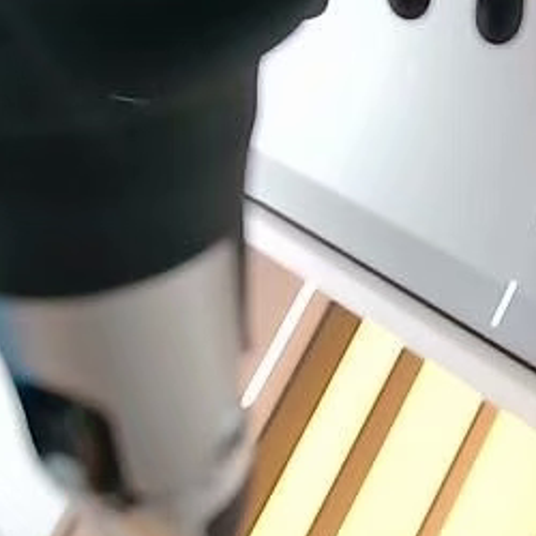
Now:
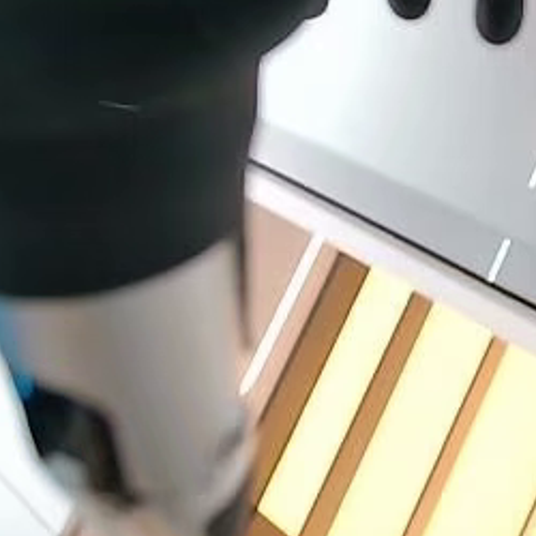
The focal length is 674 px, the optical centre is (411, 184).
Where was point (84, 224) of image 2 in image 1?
on the gripper
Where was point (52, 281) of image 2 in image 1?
on the gripper
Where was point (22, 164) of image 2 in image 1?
on the gripper
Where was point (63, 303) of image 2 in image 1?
on the gripper
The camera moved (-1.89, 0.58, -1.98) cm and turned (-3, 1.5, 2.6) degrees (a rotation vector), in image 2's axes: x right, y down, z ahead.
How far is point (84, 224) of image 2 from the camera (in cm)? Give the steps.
Same point in image 1: it moves with the camera, so can't triangulate
Depth by eye: about 7.0 cm
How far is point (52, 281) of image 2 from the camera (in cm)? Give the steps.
Same point in image 1: it moves with the camera, so can't triangulate
Depth by eye: about 7.3 cm
